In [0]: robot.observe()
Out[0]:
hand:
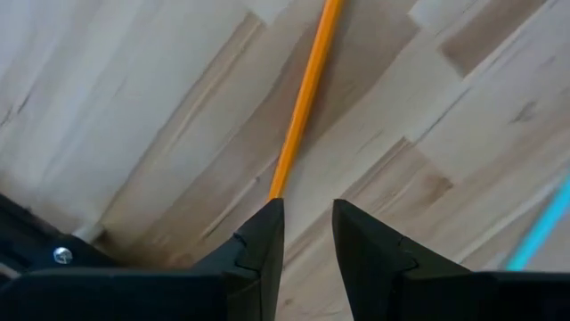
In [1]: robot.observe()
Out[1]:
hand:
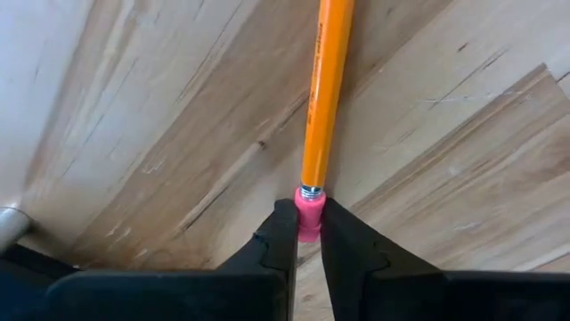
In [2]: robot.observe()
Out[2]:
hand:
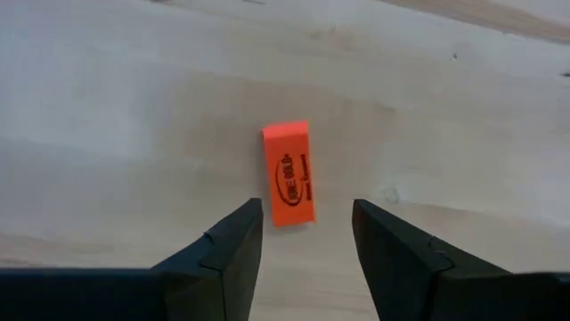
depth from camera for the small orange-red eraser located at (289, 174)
137 millimeters
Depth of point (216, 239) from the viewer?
71 millimeters
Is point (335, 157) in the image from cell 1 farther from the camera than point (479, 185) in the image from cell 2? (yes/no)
No
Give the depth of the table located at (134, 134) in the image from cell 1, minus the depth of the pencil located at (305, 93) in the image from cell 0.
-52 millimeters
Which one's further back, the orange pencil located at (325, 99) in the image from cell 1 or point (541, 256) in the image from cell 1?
Point (541, 256) in the image from cell 1
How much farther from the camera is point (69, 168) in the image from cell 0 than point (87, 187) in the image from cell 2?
30 millimeters
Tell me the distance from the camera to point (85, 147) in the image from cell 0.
163 millimeters
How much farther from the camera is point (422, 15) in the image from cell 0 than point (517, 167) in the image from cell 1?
39 millimeters
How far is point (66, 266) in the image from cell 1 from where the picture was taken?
126 millimeters
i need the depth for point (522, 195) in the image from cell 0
168 millimeters
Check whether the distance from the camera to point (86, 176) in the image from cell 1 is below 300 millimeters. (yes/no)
Yes
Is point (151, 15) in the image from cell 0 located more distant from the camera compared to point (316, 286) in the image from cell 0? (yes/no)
No
